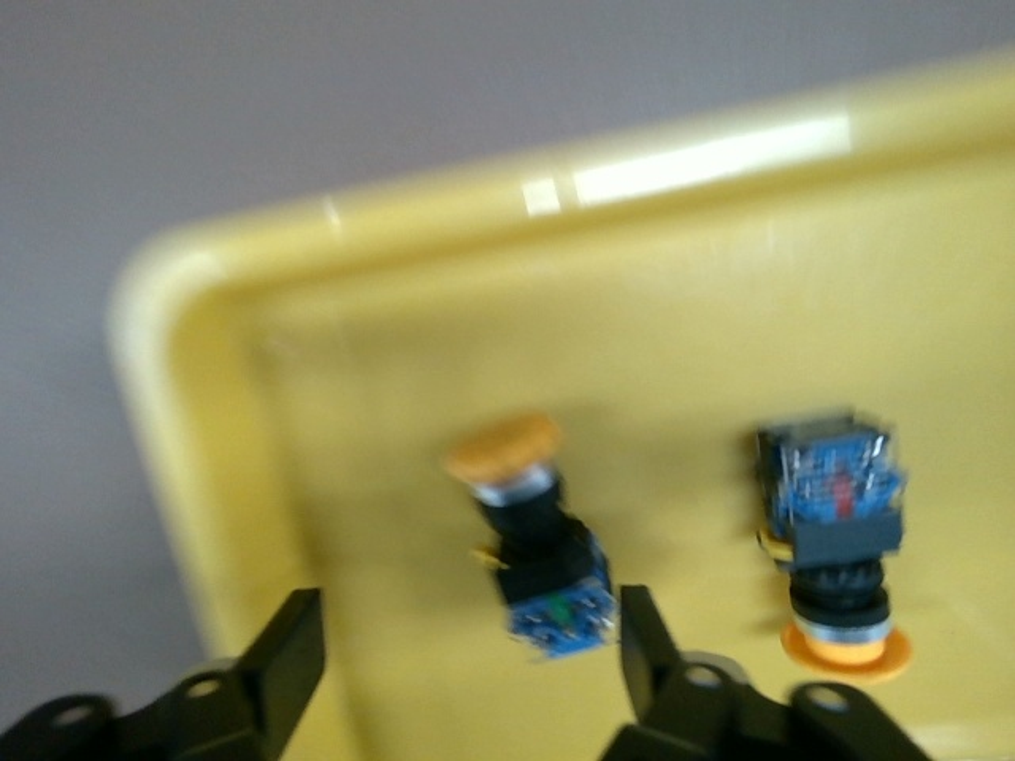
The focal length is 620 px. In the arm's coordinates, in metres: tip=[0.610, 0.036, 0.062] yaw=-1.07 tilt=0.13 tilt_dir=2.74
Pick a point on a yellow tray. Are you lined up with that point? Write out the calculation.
Yellow tray: at (668, 289)
Going straight down, the gripper lands at: (490, 536)
Offset right in the image ~ 0.058 m
Offset up in the image ~ 0.081 m
Image right, in the arm's axes = (cos(yaw), sin(yaw)) = (cos(-1.07), sin(-1.07)) = (0.480, -0.877)
Image up, in the arm's axes = (-sin(yaw), cos(yaw)) = (0.877, 0.480)
Move = offset right * image right + offset up * image up = 0.058 * (0.480, -0.877) + 0.081 * (0.877, 0.480) = (0.099, -0.012) m
Target = tip + move = (0.610, 0.036) + (0.099, -0.012) = (0.709, 0.024) m
Distance to move = sqrt(0.099**2 + (-0.012)**2) = 0.100 m
Lined up (within 0.02 m)? 0.100 >= 0.02, so no
